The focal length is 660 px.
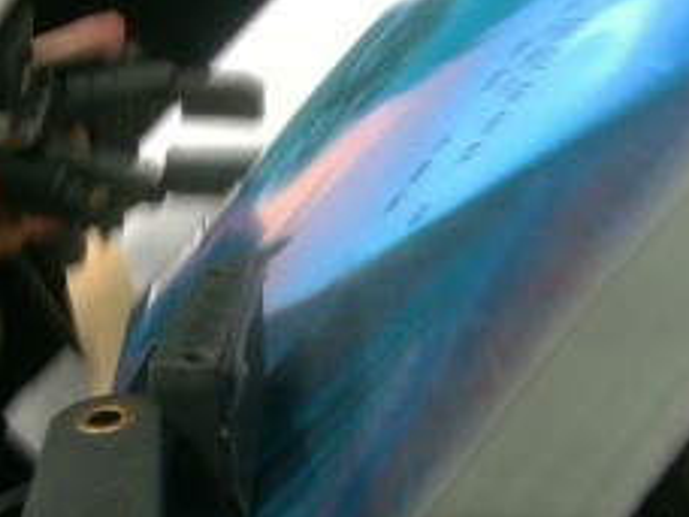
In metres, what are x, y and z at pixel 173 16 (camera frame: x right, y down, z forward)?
(-0.285, -0.403, 1.083)

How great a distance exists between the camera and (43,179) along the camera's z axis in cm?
25.6

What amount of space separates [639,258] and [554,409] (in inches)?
0.78

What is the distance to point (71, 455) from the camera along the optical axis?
0.211 ft

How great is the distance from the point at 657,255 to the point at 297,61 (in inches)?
14.17

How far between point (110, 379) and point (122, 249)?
0.284ft

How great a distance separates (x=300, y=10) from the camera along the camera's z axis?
0.446 m

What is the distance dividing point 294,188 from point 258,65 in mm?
259

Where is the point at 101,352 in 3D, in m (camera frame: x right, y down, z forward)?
(-0.150, 0.058, 0.399)

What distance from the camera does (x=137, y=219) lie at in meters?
0.428

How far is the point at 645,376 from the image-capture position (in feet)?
0.254

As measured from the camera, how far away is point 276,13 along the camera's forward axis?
0.471 m

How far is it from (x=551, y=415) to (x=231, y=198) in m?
0.216

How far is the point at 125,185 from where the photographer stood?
0.262 meters

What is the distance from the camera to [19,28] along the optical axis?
257mm

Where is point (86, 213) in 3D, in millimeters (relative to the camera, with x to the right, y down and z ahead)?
(-103, -18, 258)

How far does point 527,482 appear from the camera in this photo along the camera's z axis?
0.079 metres
